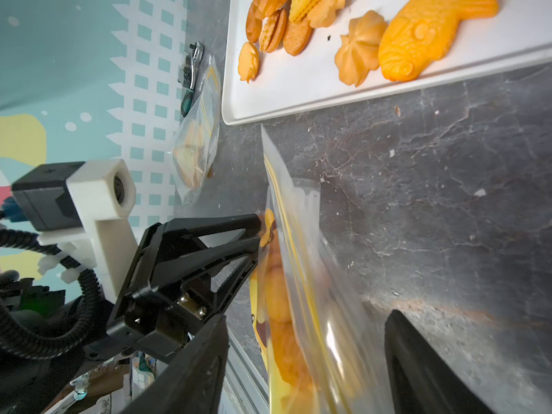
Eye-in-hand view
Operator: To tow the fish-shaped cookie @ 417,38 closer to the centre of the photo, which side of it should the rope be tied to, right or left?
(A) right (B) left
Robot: B
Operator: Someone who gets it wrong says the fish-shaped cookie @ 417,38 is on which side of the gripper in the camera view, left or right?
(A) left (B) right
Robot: A
